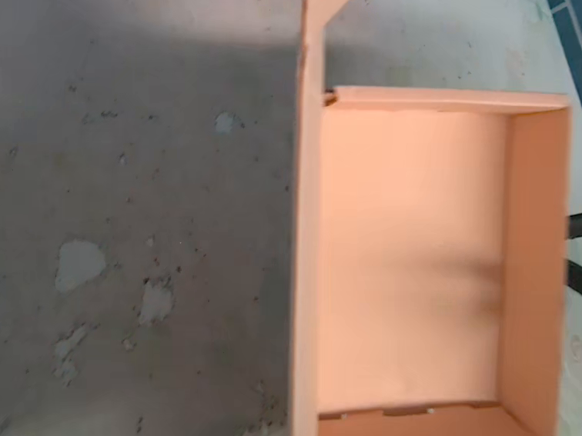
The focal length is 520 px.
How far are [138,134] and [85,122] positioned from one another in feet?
0.079

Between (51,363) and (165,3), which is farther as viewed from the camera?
(165,3)

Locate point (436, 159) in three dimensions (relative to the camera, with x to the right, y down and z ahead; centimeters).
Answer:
(6.3, -2.4, 22.6)

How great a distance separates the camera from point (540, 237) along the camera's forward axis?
8.75 inches

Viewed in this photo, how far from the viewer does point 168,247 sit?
0.769 ft

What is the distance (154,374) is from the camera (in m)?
0.219

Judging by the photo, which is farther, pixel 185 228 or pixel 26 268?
pixel 185 228

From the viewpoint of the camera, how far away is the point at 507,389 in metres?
0.241

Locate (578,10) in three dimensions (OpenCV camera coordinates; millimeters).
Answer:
(389, -263, 686)

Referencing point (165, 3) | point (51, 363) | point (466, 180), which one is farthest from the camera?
point (165, 3)

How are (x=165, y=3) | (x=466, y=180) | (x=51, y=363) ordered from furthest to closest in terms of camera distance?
(x=165, y=3)
(x=466, y=180)
(x=51, y=363)

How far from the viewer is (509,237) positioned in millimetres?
236

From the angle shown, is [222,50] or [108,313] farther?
[222,50]

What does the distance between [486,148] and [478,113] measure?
0.051 ft

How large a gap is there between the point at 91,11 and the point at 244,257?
0.130 metres

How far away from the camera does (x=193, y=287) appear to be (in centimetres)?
23.9

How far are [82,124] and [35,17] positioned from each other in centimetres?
4.8

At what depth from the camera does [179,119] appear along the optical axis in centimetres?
25.2

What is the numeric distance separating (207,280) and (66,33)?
121mm

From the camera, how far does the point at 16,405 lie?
18.5 centimetres

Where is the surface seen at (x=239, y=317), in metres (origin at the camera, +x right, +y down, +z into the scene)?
(-0.025, 0.043, 0.250)

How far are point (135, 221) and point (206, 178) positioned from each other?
4.3 cm

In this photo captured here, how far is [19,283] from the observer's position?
0.193m
